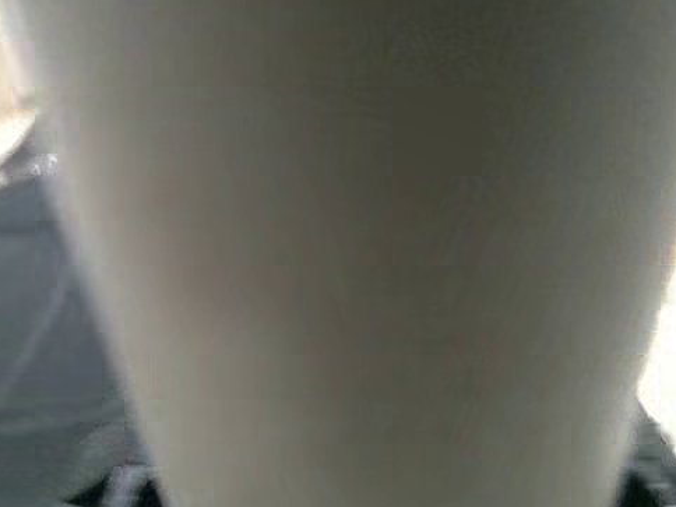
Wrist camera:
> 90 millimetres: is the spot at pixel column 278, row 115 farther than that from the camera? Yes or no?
No
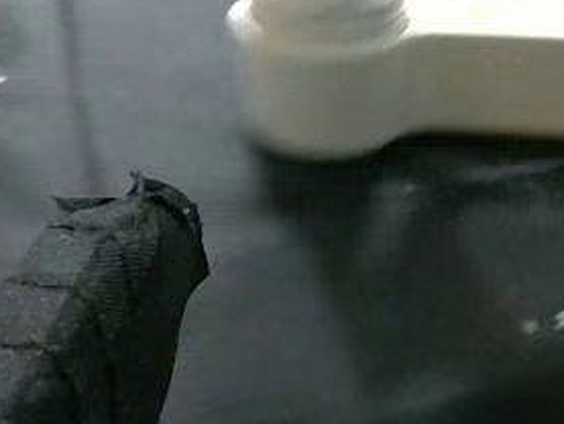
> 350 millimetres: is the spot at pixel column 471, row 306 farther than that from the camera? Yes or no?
No
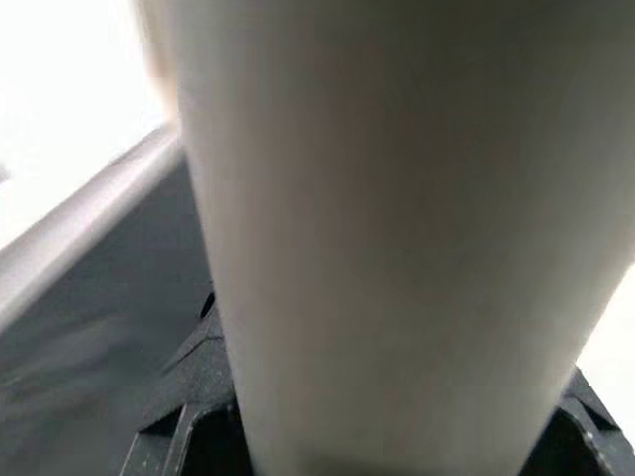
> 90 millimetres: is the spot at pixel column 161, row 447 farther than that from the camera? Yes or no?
No
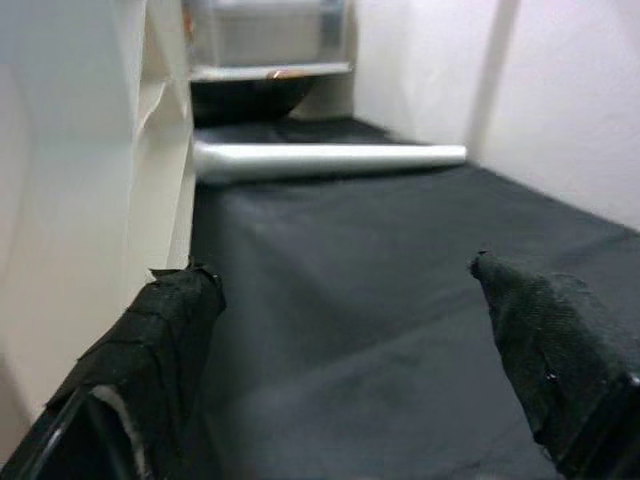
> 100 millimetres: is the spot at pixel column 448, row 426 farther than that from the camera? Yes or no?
Yes
